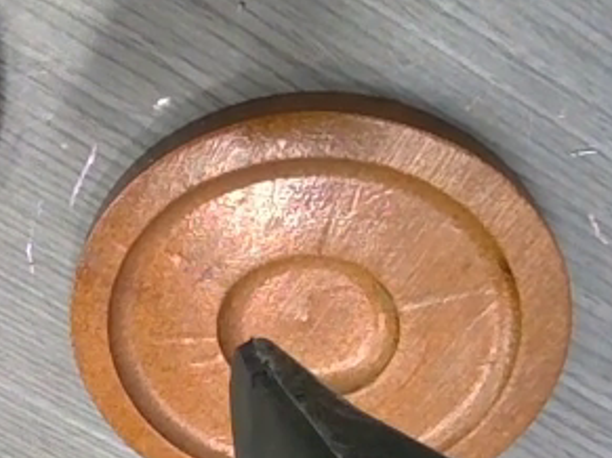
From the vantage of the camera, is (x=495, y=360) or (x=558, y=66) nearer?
(x=558, y=66)

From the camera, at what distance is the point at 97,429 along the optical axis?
9.29 inches

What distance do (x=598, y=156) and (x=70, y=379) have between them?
13.2cm

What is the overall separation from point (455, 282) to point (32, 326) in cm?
10.0

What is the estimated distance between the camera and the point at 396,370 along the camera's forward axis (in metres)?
0.218

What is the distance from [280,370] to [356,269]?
0.083m

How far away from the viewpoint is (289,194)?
194 millimetres

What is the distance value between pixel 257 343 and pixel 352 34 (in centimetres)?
7.4

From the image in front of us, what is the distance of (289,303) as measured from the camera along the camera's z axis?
212 mm

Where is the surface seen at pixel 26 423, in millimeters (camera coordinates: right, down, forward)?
(-75, 53, 234)

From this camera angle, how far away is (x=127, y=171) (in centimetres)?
19.9

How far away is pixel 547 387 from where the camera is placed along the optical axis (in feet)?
0.715

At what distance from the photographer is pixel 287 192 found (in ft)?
0.635

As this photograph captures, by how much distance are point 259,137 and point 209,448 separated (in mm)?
85

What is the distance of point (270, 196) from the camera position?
0.194m

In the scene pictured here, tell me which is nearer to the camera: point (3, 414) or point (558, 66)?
point (558, 66)

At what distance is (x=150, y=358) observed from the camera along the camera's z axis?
21.4 cm

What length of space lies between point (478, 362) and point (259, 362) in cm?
9.9

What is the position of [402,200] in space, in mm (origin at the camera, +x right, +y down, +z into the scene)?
(18, -6, 195)

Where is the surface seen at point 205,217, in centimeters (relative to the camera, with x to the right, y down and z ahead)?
(-2.2, -0.2, 19.6)
